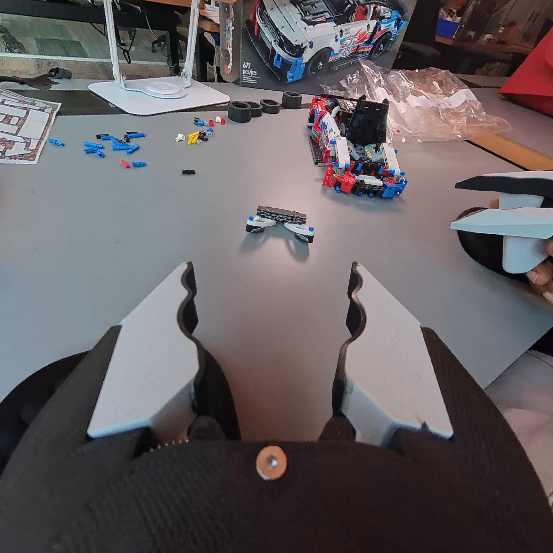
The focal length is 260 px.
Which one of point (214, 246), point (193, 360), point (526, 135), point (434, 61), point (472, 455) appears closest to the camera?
point (472, 455)

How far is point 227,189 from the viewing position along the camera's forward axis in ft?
1.098

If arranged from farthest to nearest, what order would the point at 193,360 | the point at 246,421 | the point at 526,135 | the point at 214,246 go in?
the point at 526,135 → the point at 214,246 → the point at 246,421 → the point at 193,360

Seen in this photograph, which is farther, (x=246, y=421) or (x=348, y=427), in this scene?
(x=246, y=421)

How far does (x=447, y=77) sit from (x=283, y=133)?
0.462 m

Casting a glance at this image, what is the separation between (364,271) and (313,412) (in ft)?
0.351

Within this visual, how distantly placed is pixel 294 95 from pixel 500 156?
0.470 metres

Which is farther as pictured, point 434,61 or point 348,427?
point 434,61

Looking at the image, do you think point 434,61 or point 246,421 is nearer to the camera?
point 246,421

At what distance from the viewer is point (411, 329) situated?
8.8cm

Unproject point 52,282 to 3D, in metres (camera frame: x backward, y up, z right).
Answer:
(-0.205, -0.005, -0.180)

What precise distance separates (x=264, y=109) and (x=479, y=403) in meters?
0.610

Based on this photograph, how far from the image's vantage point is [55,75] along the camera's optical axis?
19.14 inches

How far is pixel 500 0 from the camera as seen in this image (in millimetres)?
2474

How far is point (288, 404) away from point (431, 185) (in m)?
0.432

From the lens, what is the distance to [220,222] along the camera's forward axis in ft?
0.947

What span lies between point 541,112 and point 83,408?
4.010 ft

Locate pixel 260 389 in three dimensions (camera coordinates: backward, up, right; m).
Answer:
(-0.175, -0.078, -0.011)

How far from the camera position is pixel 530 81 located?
767 mm

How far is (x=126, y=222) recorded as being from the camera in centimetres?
26.5

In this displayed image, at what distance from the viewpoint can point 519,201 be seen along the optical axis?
0.869 feet

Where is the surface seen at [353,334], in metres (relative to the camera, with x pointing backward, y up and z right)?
(-0.105, -0.024, 0.031)

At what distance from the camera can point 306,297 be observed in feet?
0.773
